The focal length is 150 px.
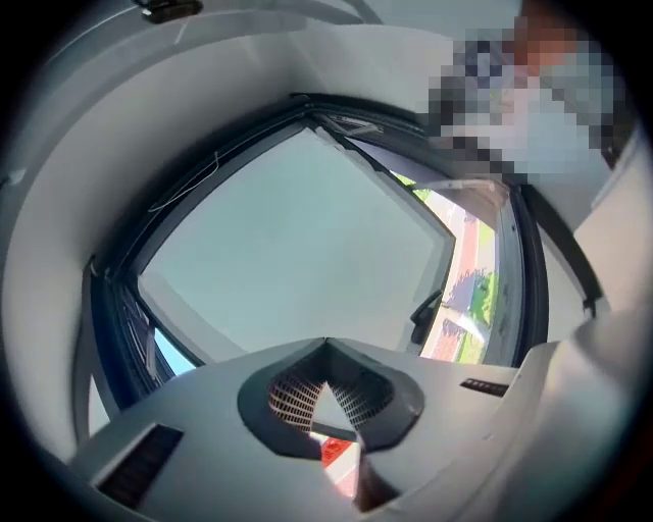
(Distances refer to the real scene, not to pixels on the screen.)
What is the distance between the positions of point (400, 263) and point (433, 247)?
0.626ft

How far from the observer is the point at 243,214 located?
37.8cm

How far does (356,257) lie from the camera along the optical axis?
17.01 inches

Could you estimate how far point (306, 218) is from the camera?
1.379ft

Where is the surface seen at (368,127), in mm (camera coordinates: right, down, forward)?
(140, -444, 409)

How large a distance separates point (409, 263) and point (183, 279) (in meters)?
0.66

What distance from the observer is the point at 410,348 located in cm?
39.3

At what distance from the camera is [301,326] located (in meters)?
0.35

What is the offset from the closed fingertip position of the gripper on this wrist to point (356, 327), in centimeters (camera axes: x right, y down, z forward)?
(7.1, 12.5, 27.6)

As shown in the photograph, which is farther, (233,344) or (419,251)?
(419,251)

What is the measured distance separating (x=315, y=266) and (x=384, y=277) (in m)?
0.21

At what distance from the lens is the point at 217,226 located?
0.35 metres

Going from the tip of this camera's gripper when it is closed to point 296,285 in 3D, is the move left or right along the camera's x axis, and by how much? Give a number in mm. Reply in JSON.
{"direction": "left", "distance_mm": 83}

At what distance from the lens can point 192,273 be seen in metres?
0.31

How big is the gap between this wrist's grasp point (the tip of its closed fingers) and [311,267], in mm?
289

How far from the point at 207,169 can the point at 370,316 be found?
1.862 feet

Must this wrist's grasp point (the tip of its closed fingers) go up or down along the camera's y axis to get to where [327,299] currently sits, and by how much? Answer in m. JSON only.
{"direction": "down", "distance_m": 0.045}

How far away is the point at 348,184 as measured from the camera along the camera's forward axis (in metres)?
0.48

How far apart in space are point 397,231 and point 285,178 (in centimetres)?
40.2

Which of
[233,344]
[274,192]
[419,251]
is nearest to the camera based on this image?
[233,344]

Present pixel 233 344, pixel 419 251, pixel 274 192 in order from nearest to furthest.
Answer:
pixel 233 344 → pixel 274 192 → pixel 419 251

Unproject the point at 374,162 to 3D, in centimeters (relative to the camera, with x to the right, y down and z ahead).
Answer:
(17.5, -35.8, 49.1)

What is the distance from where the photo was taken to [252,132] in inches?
12.81

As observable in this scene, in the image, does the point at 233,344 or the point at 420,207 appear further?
the point at 420,207

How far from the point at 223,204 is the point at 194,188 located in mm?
91

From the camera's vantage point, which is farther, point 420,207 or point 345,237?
point 420,207

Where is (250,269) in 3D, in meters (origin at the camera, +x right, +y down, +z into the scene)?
(-0.186, 0.022, 0.353)
